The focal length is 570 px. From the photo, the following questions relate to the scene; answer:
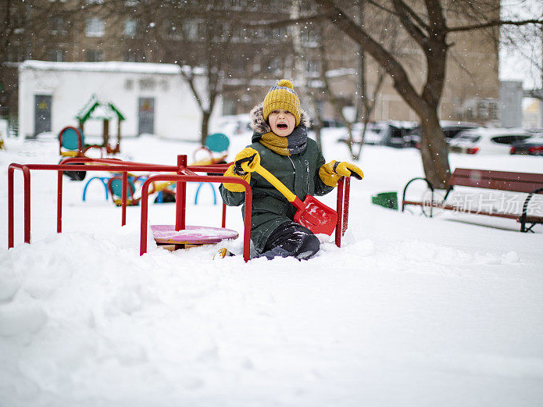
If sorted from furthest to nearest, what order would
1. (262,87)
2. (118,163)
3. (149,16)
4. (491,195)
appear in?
(262,87), (149,16), (491,195), (118,163)

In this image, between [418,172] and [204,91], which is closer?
[418,172]

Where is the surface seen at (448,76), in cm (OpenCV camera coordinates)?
(751, -539, 2395)

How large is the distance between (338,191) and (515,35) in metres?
6.62

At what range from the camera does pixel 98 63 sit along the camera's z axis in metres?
27.6

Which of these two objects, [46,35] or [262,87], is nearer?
[46,35]

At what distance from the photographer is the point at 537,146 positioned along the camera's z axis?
1144cm

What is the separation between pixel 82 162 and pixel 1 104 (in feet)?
77.5

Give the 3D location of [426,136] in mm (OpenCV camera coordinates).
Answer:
(2840, -1228, 10293)

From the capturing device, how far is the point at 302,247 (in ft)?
13.2

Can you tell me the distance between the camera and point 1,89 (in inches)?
658

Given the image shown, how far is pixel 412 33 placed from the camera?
10042 millimetres

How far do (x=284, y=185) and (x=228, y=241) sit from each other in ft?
3.00

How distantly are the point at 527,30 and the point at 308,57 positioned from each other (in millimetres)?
10136

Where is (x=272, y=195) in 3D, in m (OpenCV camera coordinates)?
(0.01, -0.06, 4.29)

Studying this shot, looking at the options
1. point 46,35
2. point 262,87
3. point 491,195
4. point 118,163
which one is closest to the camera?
point 118,163

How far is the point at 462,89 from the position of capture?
2382 cm

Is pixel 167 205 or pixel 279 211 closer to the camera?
pixel 279 211

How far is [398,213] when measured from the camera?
301 inches

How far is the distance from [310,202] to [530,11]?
7.12 metres

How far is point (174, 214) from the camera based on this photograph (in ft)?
24.2

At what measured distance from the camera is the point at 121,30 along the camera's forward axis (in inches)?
444

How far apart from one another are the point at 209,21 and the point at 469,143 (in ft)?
25.9
